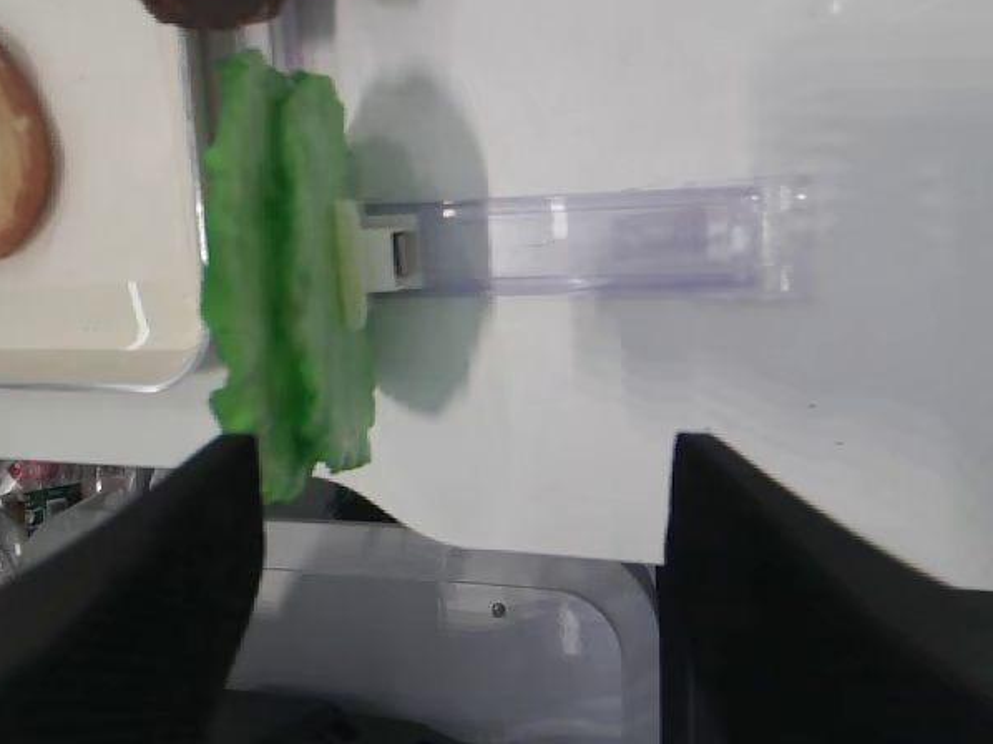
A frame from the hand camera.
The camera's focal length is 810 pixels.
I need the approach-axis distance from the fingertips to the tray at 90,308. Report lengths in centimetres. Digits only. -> 19.6
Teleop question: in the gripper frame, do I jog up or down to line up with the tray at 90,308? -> down
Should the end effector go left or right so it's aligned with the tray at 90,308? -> left
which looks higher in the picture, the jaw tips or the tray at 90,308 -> the tray at 90,308
